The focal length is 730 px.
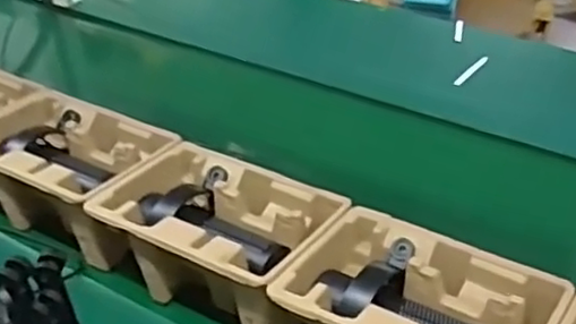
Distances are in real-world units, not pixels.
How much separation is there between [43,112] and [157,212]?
273mm

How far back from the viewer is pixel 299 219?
0.709 m

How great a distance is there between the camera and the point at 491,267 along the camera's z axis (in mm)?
621

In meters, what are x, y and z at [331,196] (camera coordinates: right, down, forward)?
(0.044, 0.035, 0.724)

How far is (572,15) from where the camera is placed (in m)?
2.306

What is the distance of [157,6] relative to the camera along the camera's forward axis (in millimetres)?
1670

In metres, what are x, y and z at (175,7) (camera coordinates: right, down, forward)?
(-0.242, -0.341, 1.683)

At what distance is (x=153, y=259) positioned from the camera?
2.468 feet

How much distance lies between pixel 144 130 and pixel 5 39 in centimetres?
117.9

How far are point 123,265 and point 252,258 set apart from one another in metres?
0.199

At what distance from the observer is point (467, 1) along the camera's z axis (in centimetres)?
246.9

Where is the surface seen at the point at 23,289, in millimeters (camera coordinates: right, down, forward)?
(-210, 104, 614)

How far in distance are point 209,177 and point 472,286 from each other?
0.300 metres

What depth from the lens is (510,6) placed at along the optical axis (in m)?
2.394

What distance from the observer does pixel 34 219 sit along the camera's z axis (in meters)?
0.895

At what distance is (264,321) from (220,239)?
0.288ft

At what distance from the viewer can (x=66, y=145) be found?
2.956ft
